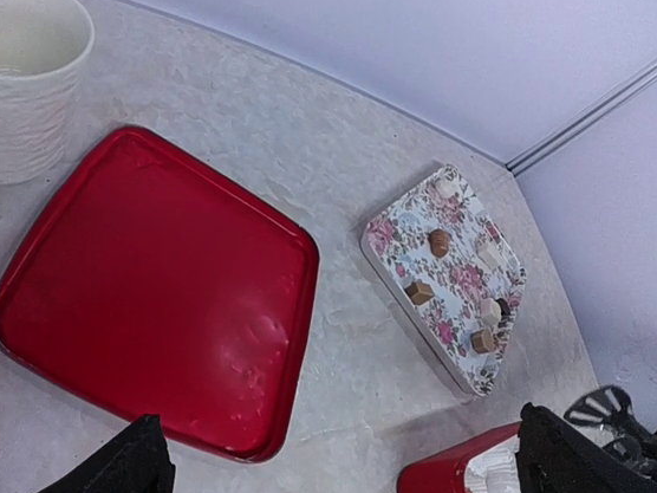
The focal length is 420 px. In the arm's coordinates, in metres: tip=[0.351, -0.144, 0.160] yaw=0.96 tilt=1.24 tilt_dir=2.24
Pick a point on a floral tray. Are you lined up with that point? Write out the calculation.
Floral tray: at (396, 238)
Where the gripper would land if it went straight down: (162, 468)
Gap right in the image: about 0.196 m
Gap up in the image: about 0.245 m
Image right, in the arm's axes = (cos(yaw), sin(yaw)) = (cos(0.96), sin(0.96)) = (0.574, 0.819)
Image up, in the arm's axes = (-sin(yaw), cos(yaw)) = (-0.819, 0.574)
Move = gap right * image right + gap up * image up = 0.196 * (0.574, 0.819) + 0.245 * (-0.819, 0.574) = (-0.088, 0.301) m
New position = tip + move = (0.351, -0.144) + (-0.088, 0.301) = (0.263, 0.157) m
Distance to move = sqrt((-0.088)^2 + 0.301^2) = 0.314 m
Lined up (within 0.02 m)? 0.314 >= 0.02, so no
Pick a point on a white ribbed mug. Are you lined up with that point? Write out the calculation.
White ribbed mug: at (25, 33)
Where the gripper would land if it went straight down: (162, 468)
Gap right in the image: about -0.174 m
Gap up in the image: about 0.199 m
Image right, in the arm's axes = (cos(yaw), sin(yaw)) = (cos(0.96), sin(0.96)) = (0.574, 0.819)
Image up, in the arm's axes = (-sin(yaw), cos(yaw)) = (-0.819, 0.574)
Move = gap right * image right + gap up * image up = -0.174 * (0.574, 0.819) + 0.199 * (-0.819, 0.574) = (-0.263, -0.028) m
New position = tip + move = (0.351, -0.144) + (-0.263, -0.028) = (0.088, -0.172) m
Distance to move = sqrt((-0.263)^2 + (-0.028)^2) = 0.264 m
Lined up (within 0.02 m)? 0.264 >= 0.02, so no
